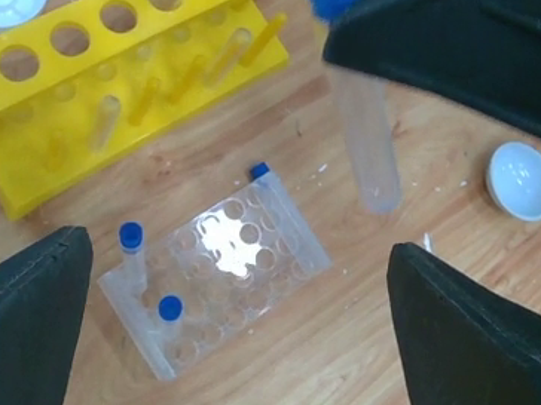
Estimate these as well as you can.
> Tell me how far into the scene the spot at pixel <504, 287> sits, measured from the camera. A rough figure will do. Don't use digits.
Five hundred twenty-four millimetres.
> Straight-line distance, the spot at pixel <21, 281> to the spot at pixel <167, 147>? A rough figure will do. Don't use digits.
Three hundred forty-seven millimetres.
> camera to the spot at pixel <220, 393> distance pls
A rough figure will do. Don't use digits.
Four hundred twenty-six millimetres.
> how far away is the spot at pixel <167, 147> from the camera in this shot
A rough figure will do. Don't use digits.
Four hundred forty-nine millimetres.
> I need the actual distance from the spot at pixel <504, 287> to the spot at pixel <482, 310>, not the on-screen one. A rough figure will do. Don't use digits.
Four hundred fifty-two millimetres.
